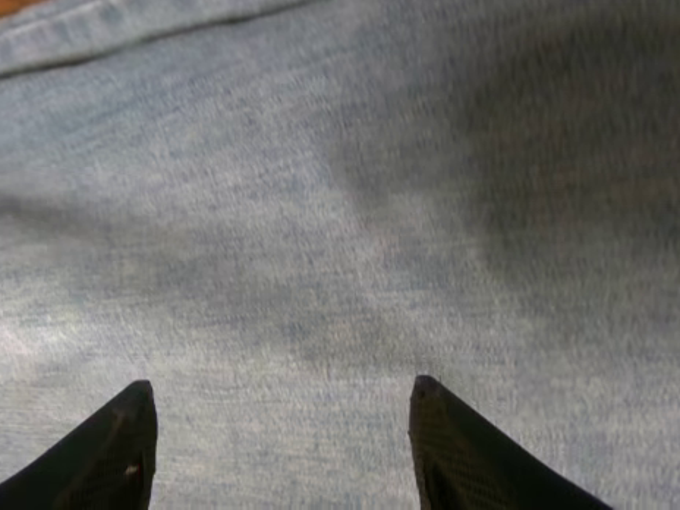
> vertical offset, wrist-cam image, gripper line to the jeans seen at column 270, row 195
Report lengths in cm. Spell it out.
up two centimetres
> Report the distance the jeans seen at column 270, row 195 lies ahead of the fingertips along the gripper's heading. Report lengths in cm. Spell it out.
eight centimetres
